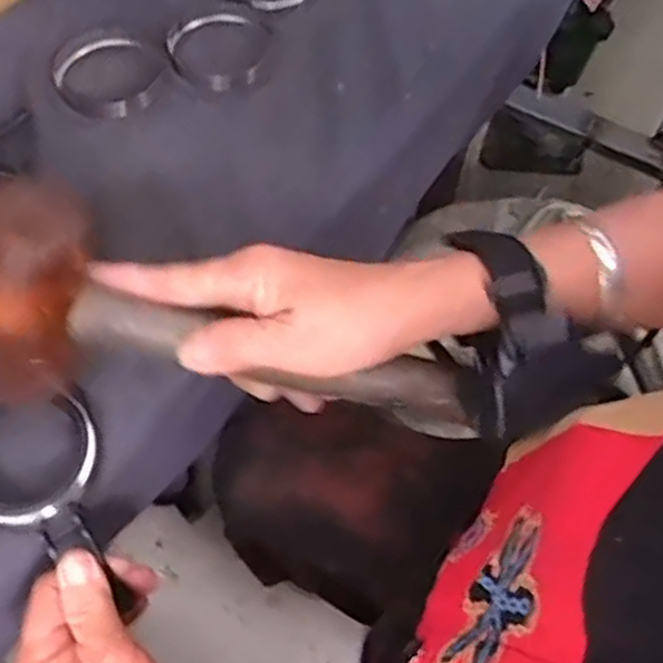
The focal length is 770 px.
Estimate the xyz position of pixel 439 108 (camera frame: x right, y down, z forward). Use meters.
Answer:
(0.075, -0.156, 0.553)

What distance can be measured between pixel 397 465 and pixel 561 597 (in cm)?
18.4

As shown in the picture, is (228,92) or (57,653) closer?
(57,653)

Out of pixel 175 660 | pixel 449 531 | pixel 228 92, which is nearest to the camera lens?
pixel 449 531

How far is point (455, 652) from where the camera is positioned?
1.081 feet

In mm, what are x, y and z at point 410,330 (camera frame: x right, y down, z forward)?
(35, 0, 347)

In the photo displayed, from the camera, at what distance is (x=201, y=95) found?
0.50 m

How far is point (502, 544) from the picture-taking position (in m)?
0.34

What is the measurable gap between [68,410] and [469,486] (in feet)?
0.75

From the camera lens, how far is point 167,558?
832 millimetres

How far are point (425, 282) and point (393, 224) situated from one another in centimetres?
18.3

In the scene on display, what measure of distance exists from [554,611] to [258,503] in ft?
0.76

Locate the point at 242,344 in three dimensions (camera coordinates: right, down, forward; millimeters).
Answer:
(-40, 6, 343)

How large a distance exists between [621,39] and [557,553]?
1.44m

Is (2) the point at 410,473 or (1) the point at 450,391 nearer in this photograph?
(1) the point at 450,391

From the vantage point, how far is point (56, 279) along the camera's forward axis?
337mm

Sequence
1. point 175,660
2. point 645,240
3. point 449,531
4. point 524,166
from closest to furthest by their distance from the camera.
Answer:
point 645,240, point 449,531, point 175,660, point 524,166

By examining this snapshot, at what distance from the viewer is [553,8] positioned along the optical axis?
61.4 centimetres

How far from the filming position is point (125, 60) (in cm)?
50.4

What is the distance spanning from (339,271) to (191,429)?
150 millimetres

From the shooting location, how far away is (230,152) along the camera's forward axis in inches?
19.08

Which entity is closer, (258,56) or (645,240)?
(645,240)

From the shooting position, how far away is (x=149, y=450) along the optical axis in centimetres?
43.3
